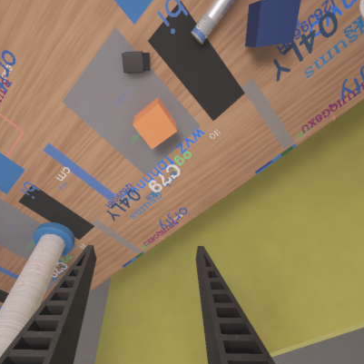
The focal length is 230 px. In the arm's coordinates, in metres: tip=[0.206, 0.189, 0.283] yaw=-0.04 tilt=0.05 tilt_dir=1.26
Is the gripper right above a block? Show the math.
Block: pixel (154, 123)
Spot straight below the gripper: (152, 125)
Error right in the picture ≈ 0.004 m
Error up in the picture ≈ 0.003 m
Picture right, in the arm's axes = (cos(yaw), sin(yaw)) = (cos(-0.04), sin(-0.04)) = (0.999, -0.040)
Picture up, in the arm's axes = (-sin(yaw), cos(yaw)) = (0.040, 0.999)
Move = error right × picture right + error up × picture up = 0.004 × (0.999, -0.040) + 0.003 × (0.040, 0.999) = (0.004, 0.003) m
Goal = tip + move = (0.206, 0.189) + (0.004, 0.003) = (0.210, 0.192) m
Distance to move = √(0.004² + 0.003²) = 0.005 m
Lined up (within 0.02 m)? 0.005 < 0.02, so yes
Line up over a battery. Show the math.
Battery: pixel (213, 15)
Spot straight below the gripper: (152, 125)
Error right in the picture ≈ 0.080 m
Error up in the picture ≈ 0.130 m
Picture right, in the arm's axes = (cos(yaw), sin(yaw)) = (cos(-0.04), sin(-0.04)) = (0.999, -0.040)
Picture up, in the arm's axes = (-sin(yaw), cos(yaw)) = (0.040, 0.999)
Move = error right × picture right + error up × picture up = 0.080 × (0.999, -0.040) + 0.130 × (0.040, 0.999) = (0.085, 0.127) m
Goal = tip + move = (0.206, 0.189) + (0.085, 0.127) = (0.291, 0.316) m
Distance to move = √(0.085² + 0.127²) = 0.153 m
Already lined up (within 0.02 m)? 0.153 ≥ 0.02, so no
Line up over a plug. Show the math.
Plug: pixel (135, 61)
Spot straight below the gripper: (152, 125)
Error right in the picture ≈ -0.023 m
Error up in the picture ≈ 0.079 m
Picture right, in the arm's axes = (cos(yaw), sin(yaw)) = (cos(-0.04), sin(-0.04)) = (0.999, -0.040)
Picture up, in the arm's axes = (-sin(yaw), cos(yaw)) = (0.040, 0.999)
Move = error right × picture right + error up × picture up = -0.023 × (0.999, -0.040) + 0.079 × (0.040, 0.999) = (-0.020, 0.080) m
Goal = tip + move = (0.206, 0.189) + (-0.020, 0.080) = (0.186, 0.269) m
Distance to move = √((-0.020)² + 0.080²) = 0.082 m
Already lined up (within 0.02 m)? 0.082 ≥ 0.02, so no
